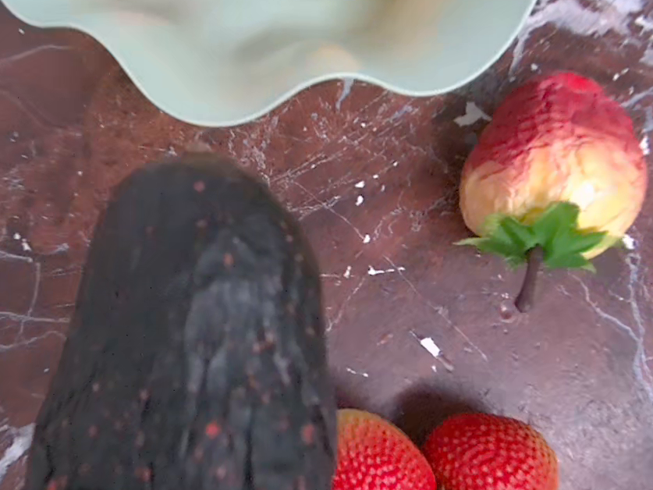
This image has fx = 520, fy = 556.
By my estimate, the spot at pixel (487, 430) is 196 mm from the camera.
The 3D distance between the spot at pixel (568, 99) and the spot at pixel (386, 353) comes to 103 mm.
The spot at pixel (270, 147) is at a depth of 221 mm.
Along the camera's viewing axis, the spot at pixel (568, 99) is 208 mm out.
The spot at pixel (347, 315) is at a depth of 220 mm.
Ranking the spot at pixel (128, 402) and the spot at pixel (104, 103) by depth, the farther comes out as the spot at pixel (104, 103).
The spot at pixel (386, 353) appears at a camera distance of 221 mm.
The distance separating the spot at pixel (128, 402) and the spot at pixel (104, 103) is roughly 181 mm.
